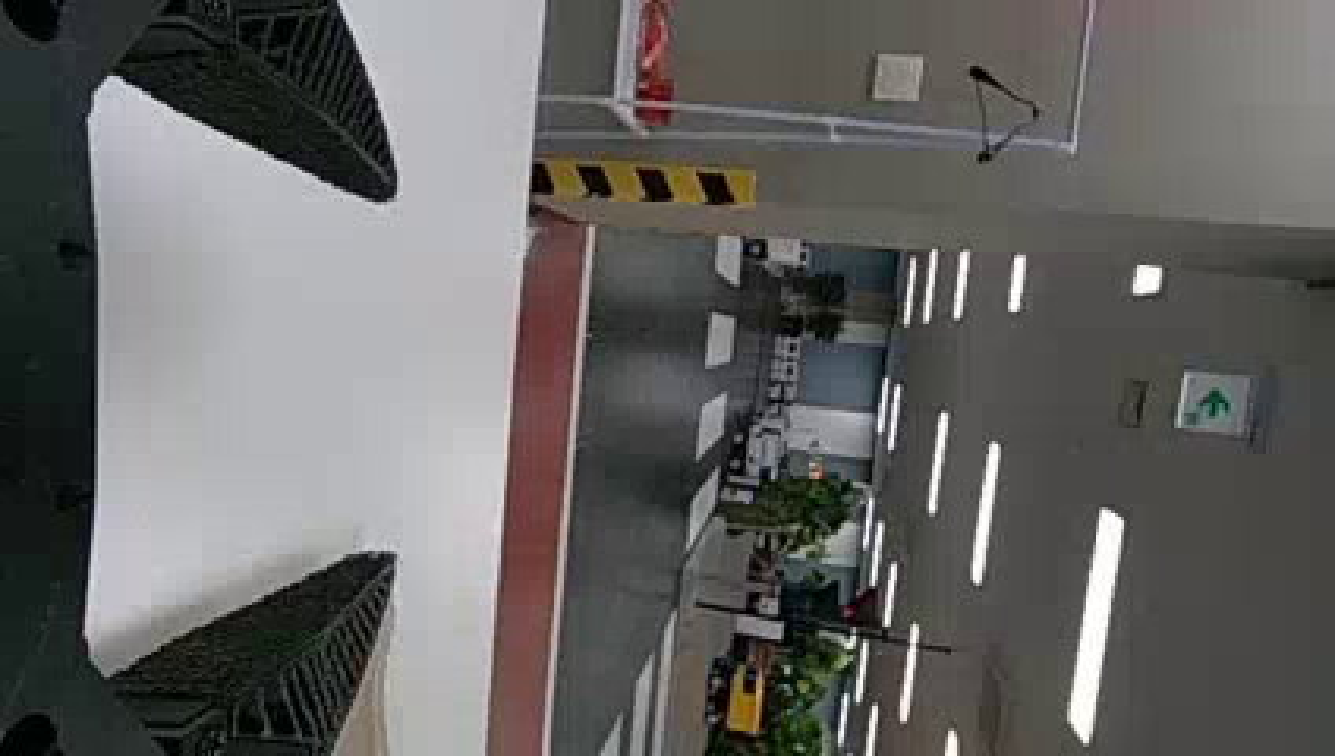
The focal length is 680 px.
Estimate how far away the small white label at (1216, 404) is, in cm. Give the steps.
Physical size ≈ 21.5 cm
Edge pixels: (1214, 431), (1219, 375)
Apparent size = √((1219 − 1214)² + (431 − 375)²) = 56 px
Distance from the camera = focal length × physical size ÷ apparent size = 680 × 21.5 ÷ 56 = 261.1 cm
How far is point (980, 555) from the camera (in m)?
6.065
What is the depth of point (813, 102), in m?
1.930
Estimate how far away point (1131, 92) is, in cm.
174.6
